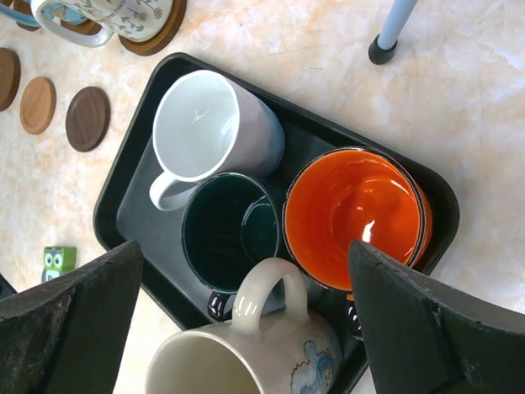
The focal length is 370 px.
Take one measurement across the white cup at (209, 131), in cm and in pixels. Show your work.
True size ≈ 10.2 cm
Endpoints: (155, 152), (269, 109)
Apparent size = √((269 - 155)² + (152 - 109)²) = 122 px
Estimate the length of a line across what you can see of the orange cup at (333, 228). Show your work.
True size ≈ 8.6 cm
Endpoints: (290, 253), (415, 183)
Apparent size = √((415 - 290)² + (253 - 183)²) = 143 px
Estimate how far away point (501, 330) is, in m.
0.062
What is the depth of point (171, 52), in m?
0.428
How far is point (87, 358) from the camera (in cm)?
9.8
